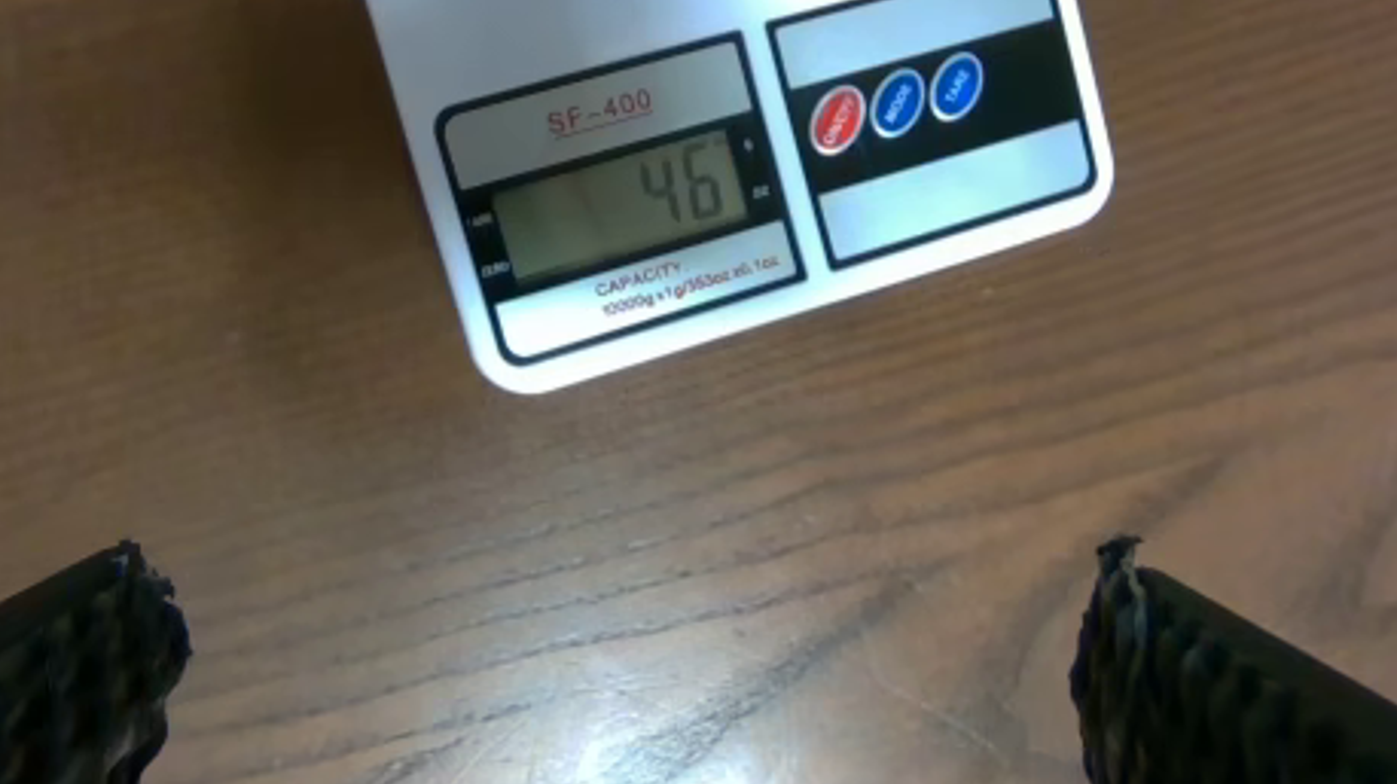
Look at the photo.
Judging by the image, how wide do you think the display is (inches)? Number only. -> 0.8
what depth is the display at
Answer in inches. Number only. -> 8.2
In the real world, how long is the display (inches)? Number only. -> 2.0
distance from the display seen at (660,196) to the scale seen at (739,56) (inches)? Number only. -> 1.4
How far away from the viewer does the scale sit (inches)? Number only. -> 8.3
